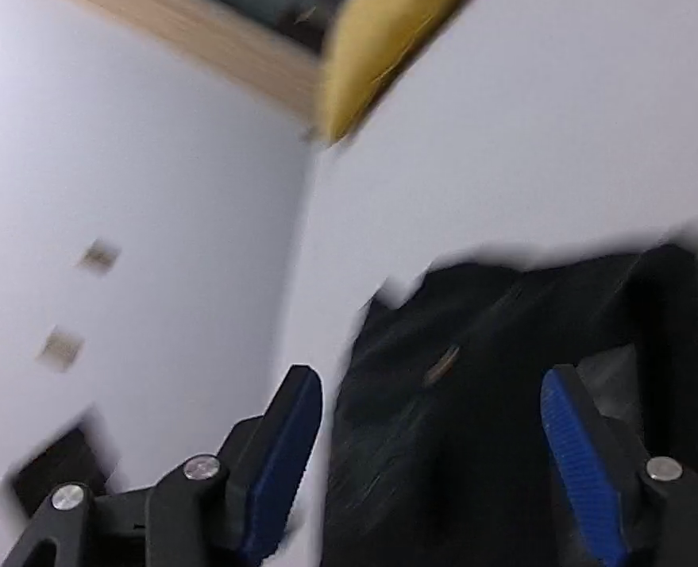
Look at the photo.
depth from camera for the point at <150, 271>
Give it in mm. Maybe 1332 mm.
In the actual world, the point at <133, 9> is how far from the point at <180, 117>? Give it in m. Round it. About 0.67 m apart.
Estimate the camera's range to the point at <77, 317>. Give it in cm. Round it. Somewhere near 114 cm.
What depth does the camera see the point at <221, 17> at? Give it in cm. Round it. I'd estimate 185 cm.
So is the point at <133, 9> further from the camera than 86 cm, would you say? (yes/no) Yes
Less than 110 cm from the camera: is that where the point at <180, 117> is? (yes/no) No
